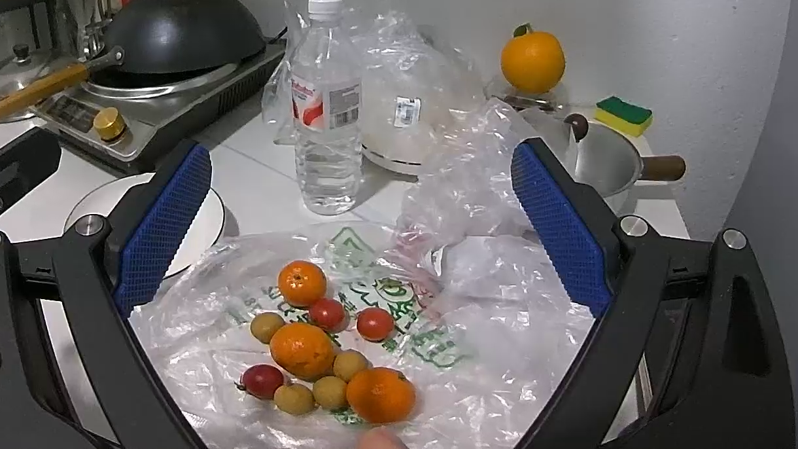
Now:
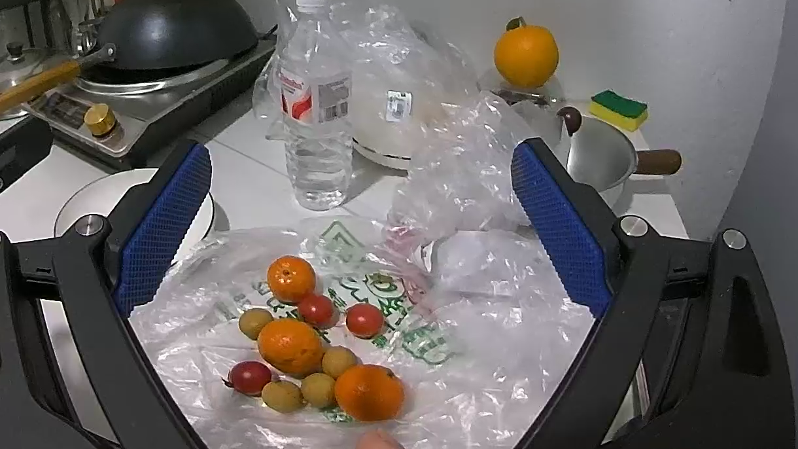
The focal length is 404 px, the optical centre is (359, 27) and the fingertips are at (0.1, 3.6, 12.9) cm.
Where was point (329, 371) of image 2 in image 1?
[341, 374]
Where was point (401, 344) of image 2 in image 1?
[411, 347]
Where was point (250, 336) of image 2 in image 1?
[262, 340]
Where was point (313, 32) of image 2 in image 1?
[324, 38]
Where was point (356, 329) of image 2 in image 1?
[366, 333]
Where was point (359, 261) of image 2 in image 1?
[369, 266]
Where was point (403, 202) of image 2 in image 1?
[413, 208]
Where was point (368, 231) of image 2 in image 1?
[378, 236]
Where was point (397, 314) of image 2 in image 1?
[406, 318]
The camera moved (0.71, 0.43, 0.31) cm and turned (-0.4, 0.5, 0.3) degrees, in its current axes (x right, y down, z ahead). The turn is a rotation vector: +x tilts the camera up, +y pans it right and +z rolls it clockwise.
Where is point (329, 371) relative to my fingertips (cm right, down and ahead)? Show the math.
Match in image 1: (341, 374)
Lens distortion: too large to triangulate
Depth by eye ≈ 19.5 cm
Right of the camera ≈ -2.0 cm
Down from the camera ≈ 22.9 cm
From the fingertips = (right, down, depth) - fingertips = (-2.0, 22.9, 19.5) - (0.1, 3.6, 12.9) = (-2.1, 19.3, 6.6) cm
Between the fingers? no
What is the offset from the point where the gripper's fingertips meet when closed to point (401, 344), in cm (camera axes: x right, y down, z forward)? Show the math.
Match in image 1: (411, 347)
Lens distortion: too large to triangulate
Depth by eye ≈ 22.8 cm
Right of the camera ≈ 3.1 cm
Down from the camera ≈ 23.3 cm
From the fingertips = (right, down, depth) - fingertips = (3.1, 23.3, 22.8) - (0.1, 3.6, 12.9) = (3.0, 19.7, 9.9) cm
Between the fingers? no
